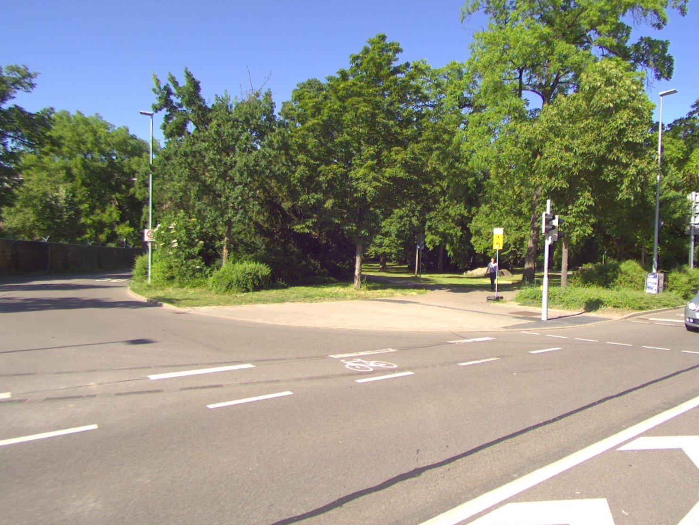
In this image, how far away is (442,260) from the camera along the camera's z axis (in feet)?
193

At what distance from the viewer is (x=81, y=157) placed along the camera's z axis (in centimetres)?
5430

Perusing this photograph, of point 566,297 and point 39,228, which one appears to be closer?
point 566,297

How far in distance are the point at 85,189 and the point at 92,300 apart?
144ft

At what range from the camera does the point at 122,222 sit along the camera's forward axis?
5738cm

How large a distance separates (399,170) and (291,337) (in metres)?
11.6

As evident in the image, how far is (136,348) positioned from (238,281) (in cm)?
1204

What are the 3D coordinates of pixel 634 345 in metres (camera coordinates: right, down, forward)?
(5.67, 1.58, 9.07)

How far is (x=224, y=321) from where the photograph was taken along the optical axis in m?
12.2

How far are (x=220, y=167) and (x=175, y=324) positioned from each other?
35.6 feet

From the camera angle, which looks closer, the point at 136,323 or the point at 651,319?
the point at 136,323

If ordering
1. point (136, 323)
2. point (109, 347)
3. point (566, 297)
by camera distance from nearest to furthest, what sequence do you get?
1. point (109, 347)
2. point (136, 323)
3. point (566, 297)

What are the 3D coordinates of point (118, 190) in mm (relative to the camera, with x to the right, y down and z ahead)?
(-28580, -8582, 58696)

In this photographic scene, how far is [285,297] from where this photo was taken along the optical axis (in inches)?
731

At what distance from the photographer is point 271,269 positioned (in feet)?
74.6

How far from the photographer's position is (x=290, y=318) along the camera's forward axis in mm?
12701

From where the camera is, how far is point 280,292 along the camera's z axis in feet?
65.4

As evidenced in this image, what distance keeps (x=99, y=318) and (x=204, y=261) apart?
448 inches

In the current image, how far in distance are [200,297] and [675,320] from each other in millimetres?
16070

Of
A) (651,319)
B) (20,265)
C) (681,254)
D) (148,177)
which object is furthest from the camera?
(20,265)

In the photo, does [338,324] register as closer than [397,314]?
Yes

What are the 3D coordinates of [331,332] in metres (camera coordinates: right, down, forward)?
(-0.40, 1.52, 10.51)

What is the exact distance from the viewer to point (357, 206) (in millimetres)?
22656
